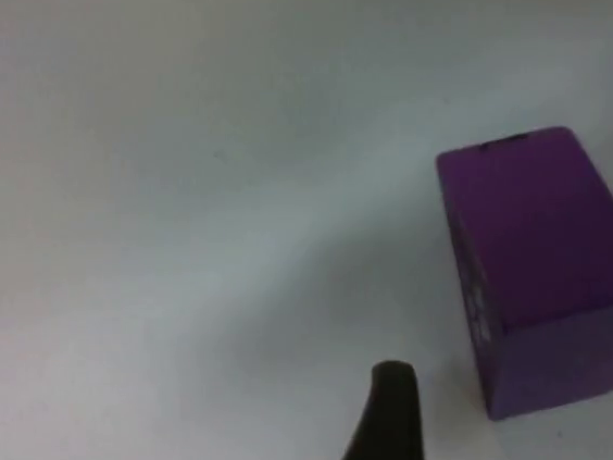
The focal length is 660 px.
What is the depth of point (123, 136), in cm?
13.7
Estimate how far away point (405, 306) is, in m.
0.146
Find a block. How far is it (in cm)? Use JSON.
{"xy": [542, 266], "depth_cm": 12.1}
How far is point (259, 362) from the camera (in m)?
0.145
